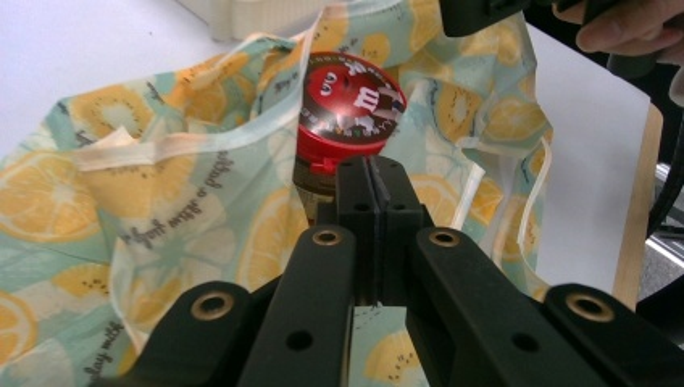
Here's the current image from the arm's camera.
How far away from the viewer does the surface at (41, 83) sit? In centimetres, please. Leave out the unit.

21.6

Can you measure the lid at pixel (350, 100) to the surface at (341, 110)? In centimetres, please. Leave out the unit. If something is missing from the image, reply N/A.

0.8

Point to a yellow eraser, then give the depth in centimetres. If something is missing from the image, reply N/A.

N/A

